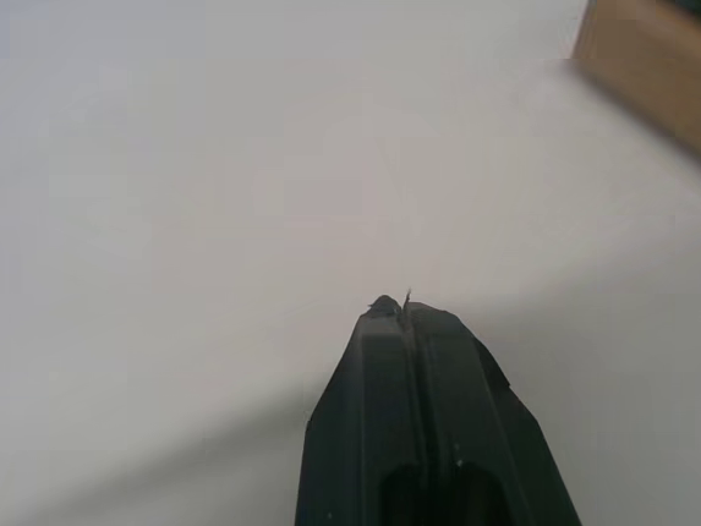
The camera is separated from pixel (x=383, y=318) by 82 mm.
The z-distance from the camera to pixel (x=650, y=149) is 137 mm.
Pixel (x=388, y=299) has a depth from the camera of 117 mm.
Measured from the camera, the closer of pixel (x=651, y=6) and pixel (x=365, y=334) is pixel (x=365, y=334).
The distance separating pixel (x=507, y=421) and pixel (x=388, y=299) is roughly 58 mm.
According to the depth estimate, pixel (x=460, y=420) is 59 mm from the camera.
